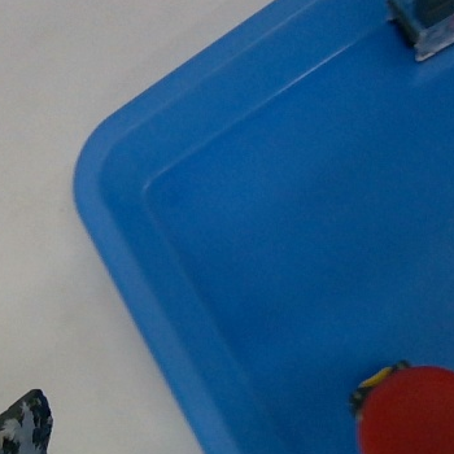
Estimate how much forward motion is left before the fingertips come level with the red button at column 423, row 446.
2.5 centimetres
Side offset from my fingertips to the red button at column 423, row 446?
Right: 4.6 centimetres
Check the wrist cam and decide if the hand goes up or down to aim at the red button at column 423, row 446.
Down
